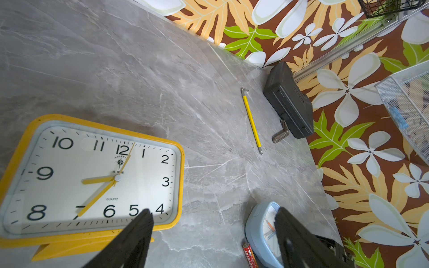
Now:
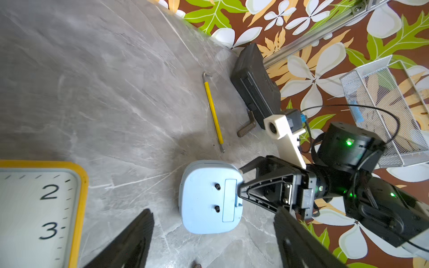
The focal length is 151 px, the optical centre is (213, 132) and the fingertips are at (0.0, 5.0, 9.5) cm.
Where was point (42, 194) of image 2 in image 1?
[162, 160]
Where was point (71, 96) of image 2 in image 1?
[165, 106]
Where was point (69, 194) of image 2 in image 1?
[173, 162]
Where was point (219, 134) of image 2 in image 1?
[257, 139]
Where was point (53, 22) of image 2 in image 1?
[156, 61]
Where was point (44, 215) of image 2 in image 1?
[163, 172]
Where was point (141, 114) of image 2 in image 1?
[202, 119]
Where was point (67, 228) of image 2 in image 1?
[173, 183]
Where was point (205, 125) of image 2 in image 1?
[245, 130]
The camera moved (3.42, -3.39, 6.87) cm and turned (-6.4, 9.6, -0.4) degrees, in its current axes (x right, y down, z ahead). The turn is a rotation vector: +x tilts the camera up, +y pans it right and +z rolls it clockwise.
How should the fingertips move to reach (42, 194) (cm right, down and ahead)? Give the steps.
Match in image 1: (162, 160)
Lens distortion: small
Corrected for the turn = (162, 160) rotated by (6.4, -9.6, 0.4) degrees = (133, 144)
Shift in x = 133 - 42 = 91 px
Pixels from centre = 133 - 213 = -80 px
Depth = (focal length * move right - pixels from centre * move ahead) / shift = (151 * 3.42 - (-80) * 6.87) / 91 = (516.42 - (-549.6)) / 91 = 1066.02 / 91 = 11.7 cm
Right of the camera: about -13.3 cm
Down from the camera: about 4.6 cm
From the fingertips = (right, down, depth) - fingertips = (-13.3, 4.6, 11.7) - (0.0, 5.0, 9.5) = (-13.3, -0.4, 2.2) cm
Is that point where the fingertips would close? no
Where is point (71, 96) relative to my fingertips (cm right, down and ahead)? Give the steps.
Match in image 1: (165, 106)
Lens distortion: small
Corrected for the turn = (165, 106) rotated by (6.4, -9.6, 0.4) degrees = (134, 85)
Shift in x = 134 - 71 = 63 px
Pixels from centre = 134 - 213 = -79 px
Depth = (focal length * move right - pixels from centre * move ahead) / shift = (151 * 3.42 - (-79) * 6.87) / 63 = (516.42 - (-542.73)) / 63 = 1059.15 / 63 = 16.8 cm
Right of the camera: about -15.9 cm
Down from the camera: about -3.8 cm
From the fingertips = (right, down, depth) - fingertips = (-15.9, -3.8, 16.8) - (0.0, 5.0, 9.5) = (-15.9, -8.8, 7.3) cm
Is that point where the fingertips would close? no
